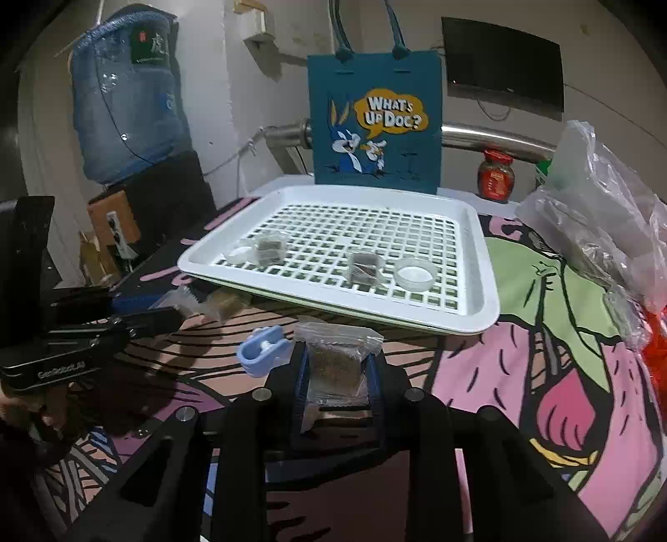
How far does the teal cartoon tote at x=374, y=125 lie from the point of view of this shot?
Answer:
About 42.2 cm
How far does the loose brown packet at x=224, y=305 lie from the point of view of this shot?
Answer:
About 22.1 cm
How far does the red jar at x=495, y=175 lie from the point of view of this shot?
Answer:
About 40.4 cm
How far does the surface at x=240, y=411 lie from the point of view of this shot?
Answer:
About 6.8 cm
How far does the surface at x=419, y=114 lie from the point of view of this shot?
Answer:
About 37.4 cm
